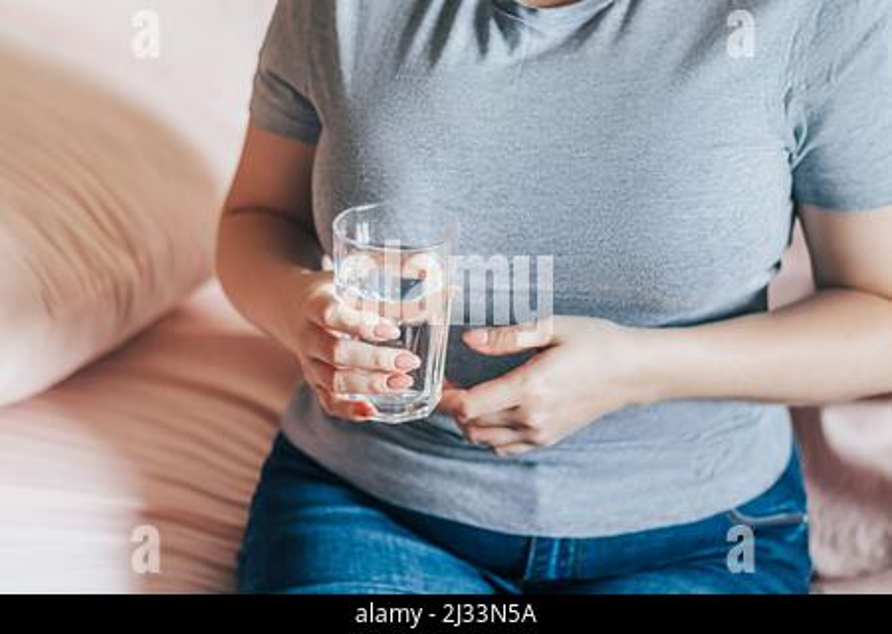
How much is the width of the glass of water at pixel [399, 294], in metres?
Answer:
0.07 meters
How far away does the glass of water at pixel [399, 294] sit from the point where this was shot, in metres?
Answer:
1.41 meters
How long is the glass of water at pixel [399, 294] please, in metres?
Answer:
0.14 meters
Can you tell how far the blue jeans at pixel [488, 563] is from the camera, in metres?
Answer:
1.55 meters
